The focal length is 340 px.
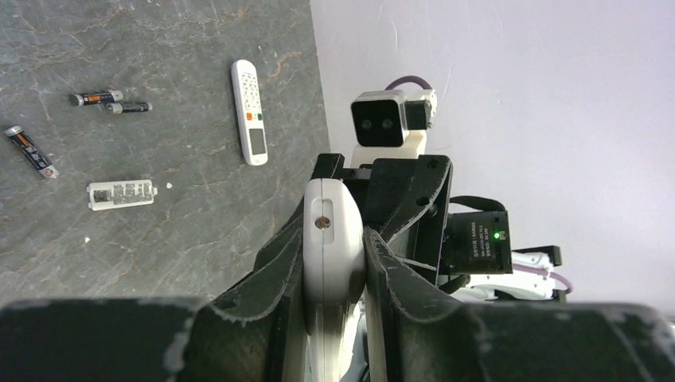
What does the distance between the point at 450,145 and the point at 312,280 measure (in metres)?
0.722

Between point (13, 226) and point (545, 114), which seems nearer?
point (13, 226)

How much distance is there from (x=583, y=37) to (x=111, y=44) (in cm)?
76.2

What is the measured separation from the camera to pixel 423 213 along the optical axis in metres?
0.211

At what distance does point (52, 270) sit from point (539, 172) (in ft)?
2.615

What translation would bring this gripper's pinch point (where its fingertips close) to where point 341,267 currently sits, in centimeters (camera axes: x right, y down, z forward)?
(0.2, 0.4, -4.3)

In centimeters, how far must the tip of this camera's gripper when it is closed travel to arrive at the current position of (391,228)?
5.6

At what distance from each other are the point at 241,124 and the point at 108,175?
196 millimetres

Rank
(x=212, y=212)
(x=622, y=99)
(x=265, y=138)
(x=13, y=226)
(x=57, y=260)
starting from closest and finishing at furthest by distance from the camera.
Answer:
(x=13, y=226)
(x=57, y=260)
(x=212, y=212)
(x=265, y=138)
(x=622, y=99)

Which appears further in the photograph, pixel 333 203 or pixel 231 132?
pixel 231 132

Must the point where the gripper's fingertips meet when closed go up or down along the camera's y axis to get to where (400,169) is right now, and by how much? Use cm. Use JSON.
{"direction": "up", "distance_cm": 3.5}

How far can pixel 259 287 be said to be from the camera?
0.084m

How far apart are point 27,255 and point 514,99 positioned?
780 millimetres

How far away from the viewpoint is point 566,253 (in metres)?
0.747

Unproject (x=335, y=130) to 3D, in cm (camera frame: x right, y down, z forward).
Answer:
(-1.8, -14.7, 82.5)

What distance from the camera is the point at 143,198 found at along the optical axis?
0.332 meters

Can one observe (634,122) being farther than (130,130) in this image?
Yes

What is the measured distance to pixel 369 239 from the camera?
12.5cm

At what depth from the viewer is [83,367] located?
3.0 cm

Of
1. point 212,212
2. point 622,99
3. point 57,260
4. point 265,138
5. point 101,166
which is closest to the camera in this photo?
point 57,260

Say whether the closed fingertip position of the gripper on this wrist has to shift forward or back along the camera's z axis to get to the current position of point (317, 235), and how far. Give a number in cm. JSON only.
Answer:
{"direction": "back", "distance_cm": 4.0}

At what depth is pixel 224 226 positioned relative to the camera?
17.58 inches

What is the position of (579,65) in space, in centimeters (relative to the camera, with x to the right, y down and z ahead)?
(45.7, -24.2, 65.4)

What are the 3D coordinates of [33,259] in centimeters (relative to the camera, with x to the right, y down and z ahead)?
(-22.9, 5.1, 25.0)

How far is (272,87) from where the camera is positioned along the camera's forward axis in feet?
1.888

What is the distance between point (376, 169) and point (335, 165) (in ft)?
0.103

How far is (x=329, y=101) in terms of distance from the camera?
822 mm
